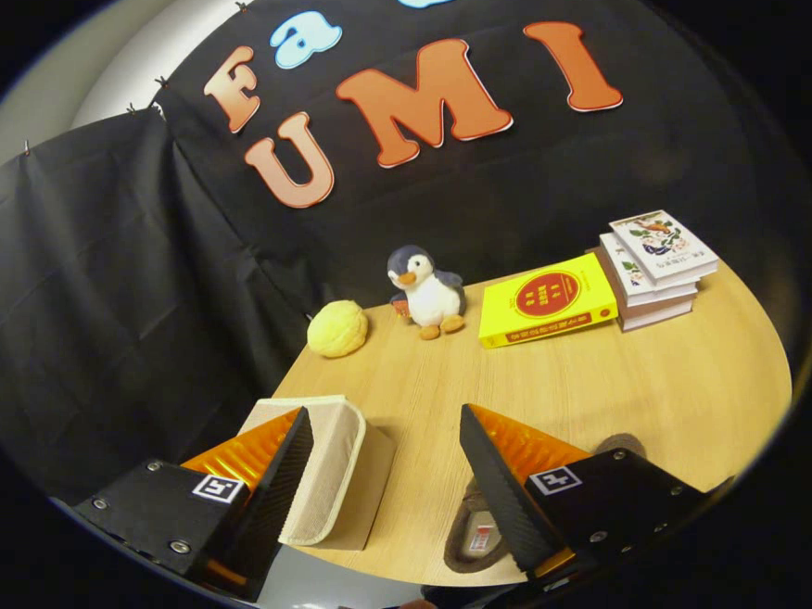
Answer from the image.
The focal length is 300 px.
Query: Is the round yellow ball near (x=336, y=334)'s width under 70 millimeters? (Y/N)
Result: N.
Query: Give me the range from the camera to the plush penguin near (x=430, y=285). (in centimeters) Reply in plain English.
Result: The range from the camera to the plush penguin near (x=430, y=285) is 65.7 centimeters.
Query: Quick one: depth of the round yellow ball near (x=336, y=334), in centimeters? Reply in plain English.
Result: The estimated depth of the round yellow ball near (x=336, y=334) from the camera is 73.6 centimeters.
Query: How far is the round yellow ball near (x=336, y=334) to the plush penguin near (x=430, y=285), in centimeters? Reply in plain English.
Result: Taking depth into account, the round yellow ball near (x=336, y=334) and the plush penguin near (x=430, y=285) are 26.9 centimeters apart.
